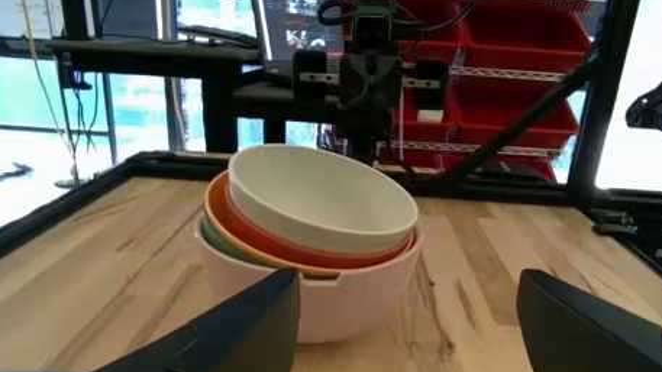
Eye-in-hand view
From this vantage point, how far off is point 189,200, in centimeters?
70.1

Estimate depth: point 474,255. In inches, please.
22.4

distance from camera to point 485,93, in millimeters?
2207

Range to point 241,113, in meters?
1.122

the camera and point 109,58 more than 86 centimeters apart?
Yes.

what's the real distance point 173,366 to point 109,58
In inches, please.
47.8

